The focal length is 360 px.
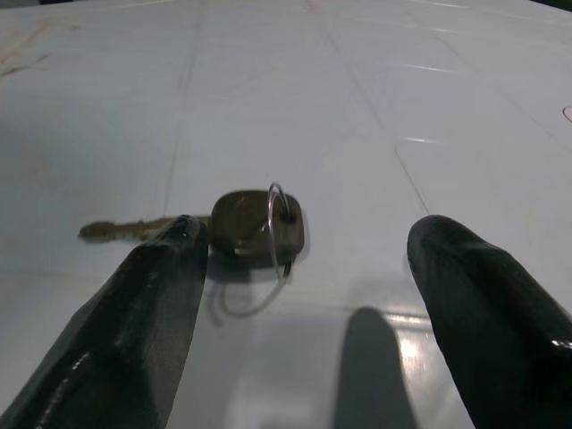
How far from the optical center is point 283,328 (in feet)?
0.36

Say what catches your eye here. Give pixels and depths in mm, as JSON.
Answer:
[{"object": "key", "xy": [258, 223], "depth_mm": 123}]

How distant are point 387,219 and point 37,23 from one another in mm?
301

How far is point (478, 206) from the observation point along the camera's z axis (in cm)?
16.5

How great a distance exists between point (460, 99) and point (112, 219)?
229 mm

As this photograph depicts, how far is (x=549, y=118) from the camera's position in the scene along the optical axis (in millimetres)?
241

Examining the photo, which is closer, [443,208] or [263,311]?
[263,311]

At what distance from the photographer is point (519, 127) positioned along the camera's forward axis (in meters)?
0.23

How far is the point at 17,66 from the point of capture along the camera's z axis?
0.23 m

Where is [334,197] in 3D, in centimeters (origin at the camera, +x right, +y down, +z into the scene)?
(2.1, -0.5, 15.9)

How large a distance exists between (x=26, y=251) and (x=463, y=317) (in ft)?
0.44

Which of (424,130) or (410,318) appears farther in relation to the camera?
(424,130)

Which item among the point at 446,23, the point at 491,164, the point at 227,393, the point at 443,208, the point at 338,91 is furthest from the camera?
the point at 446,23

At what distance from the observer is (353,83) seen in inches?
9.83

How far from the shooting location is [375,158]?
0.606 feet

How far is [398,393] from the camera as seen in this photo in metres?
0.10

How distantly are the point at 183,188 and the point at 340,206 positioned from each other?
6.7cm

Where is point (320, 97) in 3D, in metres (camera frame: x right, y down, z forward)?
(0.022, -0.070, 0.229)
